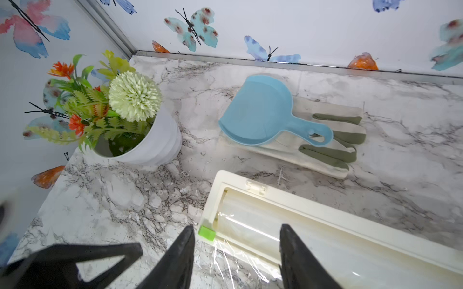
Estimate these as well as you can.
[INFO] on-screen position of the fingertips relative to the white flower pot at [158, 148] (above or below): below
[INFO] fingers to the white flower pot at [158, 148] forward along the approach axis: 180 mm
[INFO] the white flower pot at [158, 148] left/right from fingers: 128 mm to the left
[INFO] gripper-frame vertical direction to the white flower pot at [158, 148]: down
